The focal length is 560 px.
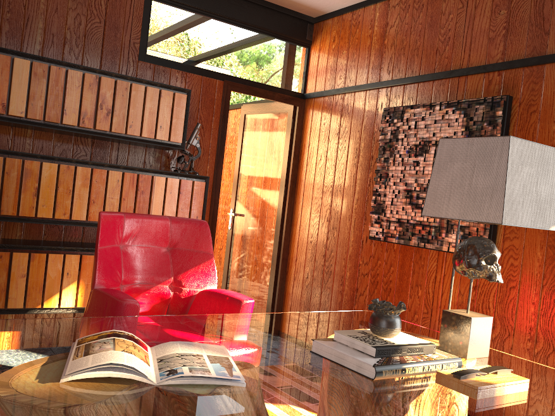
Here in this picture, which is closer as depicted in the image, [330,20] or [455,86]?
[455,86]

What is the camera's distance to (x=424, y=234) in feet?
10.9

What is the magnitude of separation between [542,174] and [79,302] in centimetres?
259

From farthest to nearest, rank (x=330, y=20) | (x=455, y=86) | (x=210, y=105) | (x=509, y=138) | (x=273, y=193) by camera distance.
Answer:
(x=273, y=193) > (x=330, y=20) > (x=210, y=105) > (x=455, y=86) > (x=509, y=138)

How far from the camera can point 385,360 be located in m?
1.58

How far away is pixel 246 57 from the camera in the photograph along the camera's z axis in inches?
166

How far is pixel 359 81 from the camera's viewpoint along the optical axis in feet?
13.1

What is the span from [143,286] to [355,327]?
1085 millimetres

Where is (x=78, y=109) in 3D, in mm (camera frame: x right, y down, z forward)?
(-1144, -565, 3217)

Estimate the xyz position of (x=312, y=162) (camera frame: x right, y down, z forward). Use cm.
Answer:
(27, -36, 437)

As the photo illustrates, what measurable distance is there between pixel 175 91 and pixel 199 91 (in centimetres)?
43

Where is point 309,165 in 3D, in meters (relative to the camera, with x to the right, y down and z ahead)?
(0.25, -0.33, 4.39)

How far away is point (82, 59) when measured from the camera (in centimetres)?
352

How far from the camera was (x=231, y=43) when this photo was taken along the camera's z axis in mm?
4129

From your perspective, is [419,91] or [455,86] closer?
[455,86]

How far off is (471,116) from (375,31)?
3.74ft

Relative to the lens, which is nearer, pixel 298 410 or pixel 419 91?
pixel 298 410

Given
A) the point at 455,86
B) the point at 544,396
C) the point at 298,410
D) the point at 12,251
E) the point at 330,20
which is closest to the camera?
the point at 298,410

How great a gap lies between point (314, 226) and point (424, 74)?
55.1 inches

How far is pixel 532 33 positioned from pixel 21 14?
113 inches

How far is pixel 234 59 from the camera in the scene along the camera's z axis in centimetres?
415

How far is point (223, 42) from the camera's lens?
4.09 m

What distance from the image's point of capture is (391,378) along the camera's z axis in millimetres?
1550
